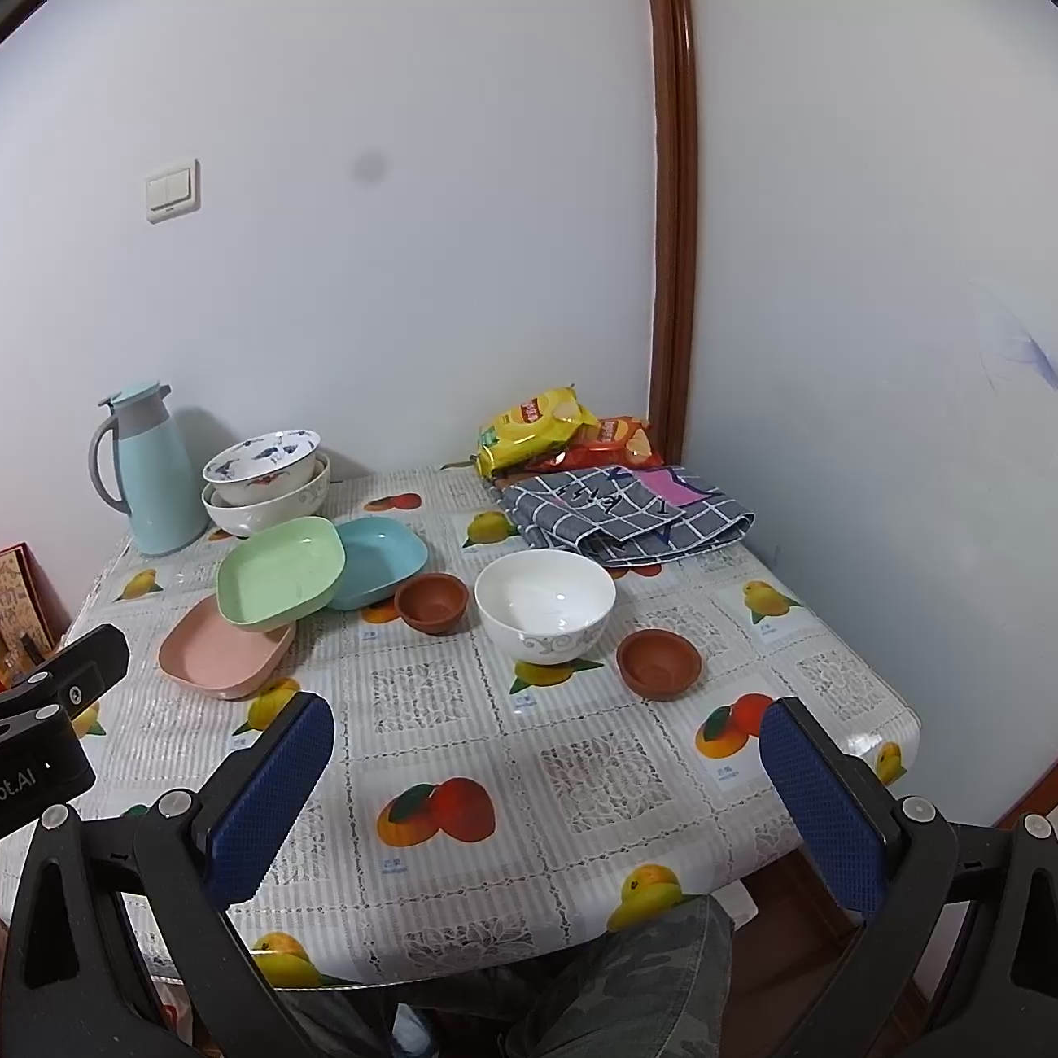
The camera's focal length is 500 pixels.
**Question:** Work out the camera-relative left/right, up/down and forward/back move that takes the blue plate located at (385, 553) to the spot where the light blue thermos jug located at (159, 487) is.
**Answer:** 34.7 cm left, 9.2 cm up, 3.0 cm back

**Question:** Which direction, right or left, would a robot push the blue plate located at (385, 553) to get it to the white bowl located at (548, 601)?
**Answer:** Right

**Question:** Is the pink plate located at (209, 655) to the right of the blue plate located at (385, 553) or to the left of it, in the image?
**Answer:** Left

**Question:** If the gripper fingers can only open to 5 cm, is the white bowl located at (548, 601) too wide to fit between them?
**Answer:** Yes

